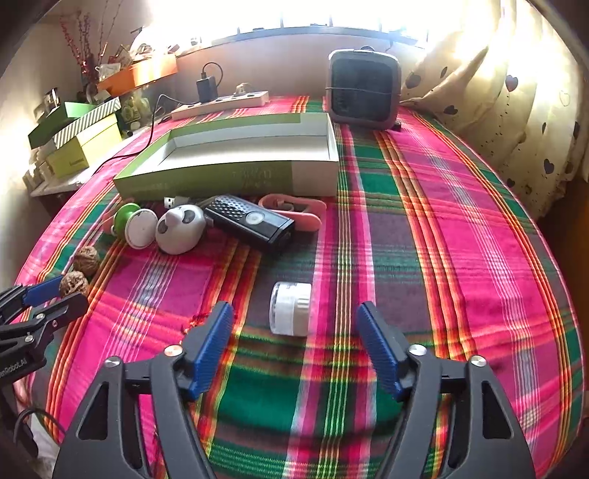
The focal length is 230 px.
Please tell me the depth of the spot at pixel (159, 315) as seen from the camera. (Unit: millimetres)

125 millimetres.

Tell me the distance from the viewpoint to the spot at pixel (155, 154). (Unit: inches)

10.1 inches.

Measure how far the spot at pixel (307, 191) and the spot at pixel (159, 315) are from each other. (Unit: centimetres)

15.2 centimetres.

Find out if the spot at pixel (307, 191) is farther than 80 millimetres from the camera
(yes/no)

Yes.

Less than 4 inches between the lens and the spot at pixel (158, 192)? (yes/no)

No.

